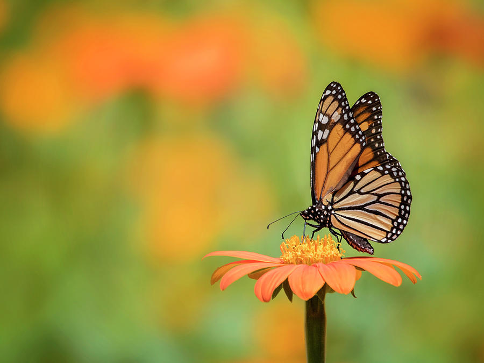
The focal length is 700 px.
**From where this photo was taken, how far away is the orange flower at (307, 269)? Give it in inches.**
It's about 9.3 inches away.

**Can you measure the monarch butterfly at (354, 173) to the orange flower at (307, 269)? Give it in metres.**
My estimate is 0.076 metres.

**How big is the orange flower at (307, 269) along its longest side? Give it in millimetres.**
Somewhere around 69 millimetres.

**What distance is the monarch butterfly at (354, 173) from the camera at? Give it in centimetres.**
I'd say 29.9 centimetres.

